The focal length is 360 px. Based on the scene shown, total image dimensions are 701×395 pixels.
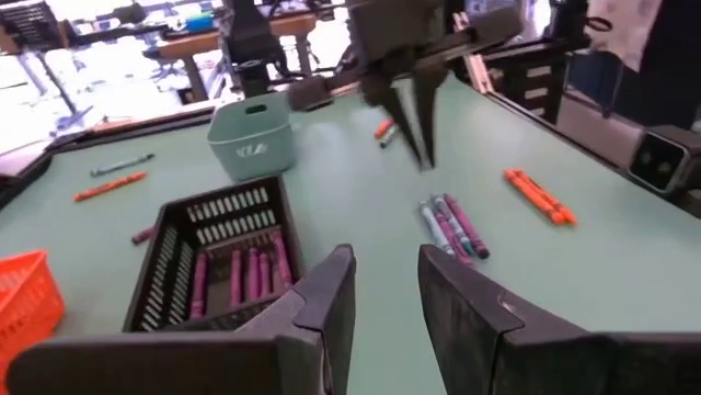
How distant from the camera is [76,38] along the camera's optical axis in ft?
9.990

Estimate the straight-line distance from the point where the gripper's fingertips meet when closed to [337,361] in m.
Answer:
0.042

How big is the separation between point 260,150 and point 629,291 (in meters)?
0.376

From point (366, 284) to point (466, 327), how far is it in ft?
0.717

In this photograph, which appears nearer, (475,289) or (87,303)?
(475,289)

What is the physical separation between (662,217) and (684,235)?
0.022 meters

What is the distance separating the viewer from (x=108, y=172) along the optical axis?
535mm

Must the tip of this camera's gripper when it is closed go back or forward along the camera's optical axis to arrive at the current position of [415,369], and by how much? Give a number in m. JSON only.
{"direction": "forward", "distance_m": 0.108}

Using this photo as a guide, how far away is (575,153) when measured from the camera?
0.389 metres

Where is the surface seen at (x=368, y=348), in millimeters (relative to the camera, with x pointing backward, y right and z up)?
(-235, 10, -98)

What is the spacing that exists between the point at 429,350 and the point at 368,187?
0.210 metres

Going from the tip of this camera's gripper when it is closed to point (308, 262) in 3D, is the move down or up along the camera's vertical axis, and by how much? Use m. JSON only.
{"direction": "down", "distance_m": 0.036}

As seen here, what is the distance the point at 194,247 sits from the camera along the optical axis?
0.338 meters

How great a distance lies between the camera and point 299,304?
69 millimetres

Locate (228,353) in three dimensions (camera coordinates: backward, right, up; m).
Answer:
(-0.035, -0.013, -0.015)

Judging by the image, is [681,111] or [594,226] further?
[681,111]

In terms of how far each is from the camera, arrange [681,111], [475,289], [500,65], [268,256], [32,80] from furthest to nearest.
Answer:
[32,80], [681,111], [500,65], [268,256], [475,289]

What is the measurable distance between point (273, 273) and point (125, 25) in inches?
148.13

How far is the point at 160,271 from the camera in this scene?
0.876ft

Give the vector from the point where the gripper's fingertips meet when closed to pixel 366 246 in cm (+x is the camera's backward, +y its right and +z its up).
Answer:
(-21.4, 0.1, -2.2)

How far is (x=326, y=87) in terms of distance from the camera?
0.940ft

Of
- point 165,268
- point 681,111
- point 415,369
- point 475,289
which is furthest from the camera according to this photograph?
point 681,111

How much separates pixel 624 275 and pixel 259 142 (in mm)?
372

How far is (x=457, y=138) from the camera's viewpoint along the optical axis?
0.462 meters

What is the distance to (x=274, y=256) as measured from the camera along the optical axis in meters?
0.321

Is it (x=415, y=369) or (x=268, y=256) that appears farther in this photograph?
(x=268, y=256)

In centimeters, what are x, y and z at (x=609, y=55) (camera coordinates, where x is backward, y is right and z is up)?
(-207.8, 151.7, 86.4)
